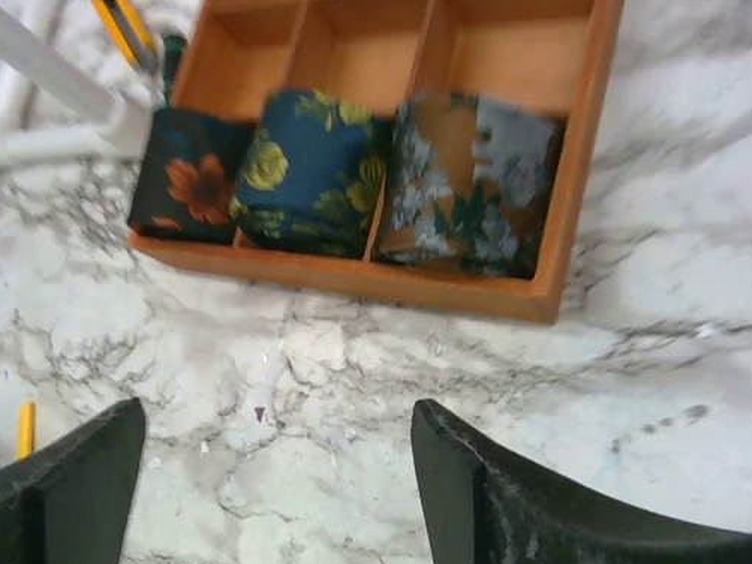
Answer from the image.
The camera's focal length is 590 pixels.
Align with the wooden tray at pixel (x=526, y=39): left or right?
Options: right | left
right
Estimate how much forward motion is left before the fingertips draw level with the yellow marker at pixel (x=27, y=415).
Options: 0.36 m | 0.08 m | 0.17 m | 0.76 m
0.17 m
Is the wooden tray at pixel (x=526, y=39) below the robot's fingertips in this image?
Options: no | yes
no
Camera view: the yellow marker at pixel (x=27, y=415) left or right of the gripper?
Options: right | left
left
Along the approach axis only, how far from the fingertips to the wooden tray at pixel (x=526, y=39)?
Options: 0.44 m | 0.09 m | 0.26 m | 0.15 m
0.26 m
